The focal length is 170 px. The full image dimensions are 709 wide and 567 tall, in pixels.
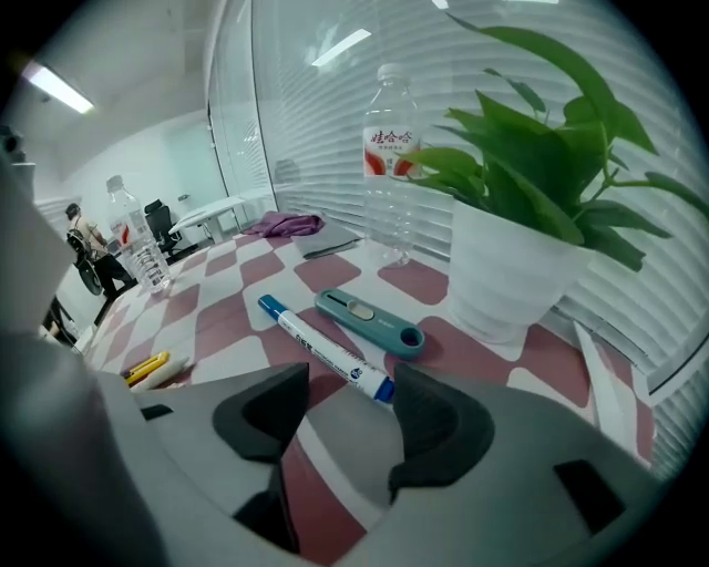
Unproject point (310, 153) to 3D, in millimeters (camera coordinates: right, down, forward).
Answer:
(-109, -330, 365)

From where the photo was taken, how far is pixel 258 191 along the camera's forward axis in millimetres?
788

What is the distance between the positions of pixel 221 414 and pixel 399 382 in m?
0.08

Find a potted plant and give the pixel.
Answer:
[520,261]

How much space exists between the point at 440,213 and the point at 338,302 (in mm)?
194

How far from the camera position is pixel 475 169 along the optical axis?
0.241 feet

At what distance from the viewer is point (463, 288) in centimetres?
11.0

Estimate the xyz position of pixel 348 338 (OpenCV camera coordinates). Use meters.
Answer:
(-0.004, 0.048, 0.135)

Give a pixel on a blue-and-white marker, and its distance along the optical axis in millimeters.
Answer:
(324, 348), 113 millimeters

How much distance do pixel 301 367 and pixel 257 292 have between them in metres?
0.14

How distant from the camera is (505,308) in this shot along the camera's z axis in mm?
86

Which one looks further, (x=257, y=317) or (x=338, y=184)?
(x=338, y=184)

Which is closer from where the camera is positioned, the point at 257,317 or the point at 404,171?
the point at 404,171

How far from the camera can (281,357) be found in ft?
0.40

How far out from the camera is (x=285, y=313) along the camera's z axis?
139 mm

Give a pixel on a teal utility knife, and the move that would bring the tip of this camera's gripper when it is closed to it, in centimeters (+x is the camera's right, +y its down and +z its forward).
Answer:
(368, 322), offset (1.9, -2.0, 2.2)

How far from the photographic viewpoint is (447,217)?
21.0cm

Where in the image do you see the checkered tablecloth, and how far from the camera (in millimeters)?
[221,322], 153 millimeters

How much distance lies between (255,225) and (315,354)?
0.41 m

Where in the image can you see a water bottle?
(391,167)

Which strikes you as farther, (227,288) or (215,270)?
(215,270)

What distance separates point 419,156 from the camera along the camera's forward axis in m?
0.08
